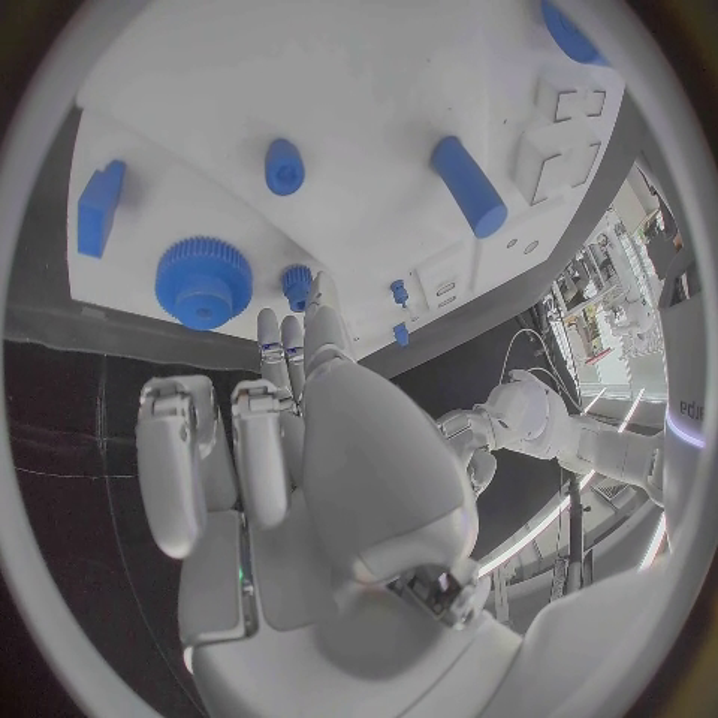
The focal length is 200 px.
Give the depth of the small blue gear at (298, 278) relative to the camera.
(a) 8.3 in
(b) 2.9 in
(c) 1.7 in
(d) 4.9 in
(d) 4.9 in
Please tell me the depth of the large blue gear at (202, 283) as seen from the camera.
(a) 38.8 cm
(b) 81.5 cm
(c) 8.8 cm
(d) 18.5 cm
(c) 8.8 cm
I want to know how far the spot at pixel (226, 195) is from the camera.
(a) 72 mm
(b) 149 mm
(a) 72 mm
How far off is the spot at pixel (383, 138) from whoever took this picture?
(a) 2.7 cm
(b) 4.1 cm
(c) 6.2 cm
(c) 6.2 cm
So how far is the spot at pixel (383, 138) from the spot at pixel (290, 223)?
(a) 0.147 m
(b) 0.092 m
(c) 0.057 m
(c) 0.057 m
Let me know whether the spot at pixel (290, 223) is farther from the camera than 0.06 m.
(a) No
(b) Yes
(b) Yes
